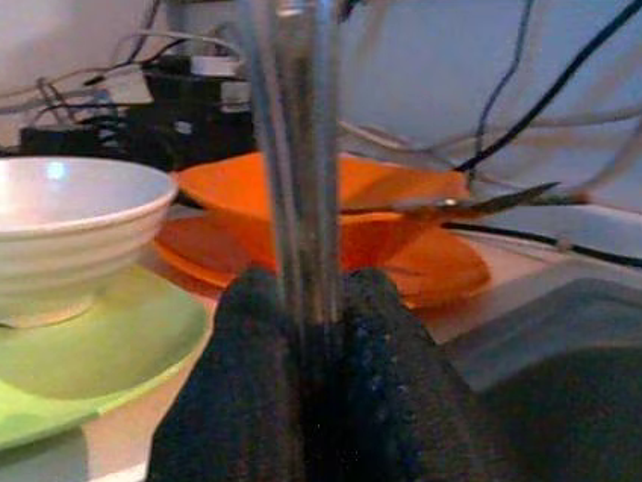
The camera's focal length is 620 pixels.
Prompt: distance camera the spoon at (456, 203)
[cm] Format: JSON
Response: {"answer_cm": 32.8}

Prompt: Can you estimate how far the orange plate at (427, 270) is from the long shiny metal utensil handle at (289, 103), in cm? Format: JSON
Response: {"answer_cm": 33.1}

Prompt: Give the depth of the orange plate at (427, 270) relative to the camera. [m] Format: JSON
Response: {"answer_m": 0.391}

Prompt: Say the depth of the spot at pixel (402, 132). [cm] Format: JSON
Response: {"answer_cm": 57.4}

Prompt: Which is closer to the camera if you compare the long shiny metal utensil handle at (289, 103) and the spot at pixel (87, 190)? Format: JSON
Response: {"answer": "long shiny metal utensil handle at (289, 103)"}

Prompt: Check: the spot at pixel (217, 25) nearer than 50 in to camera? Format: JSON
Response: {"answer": true}

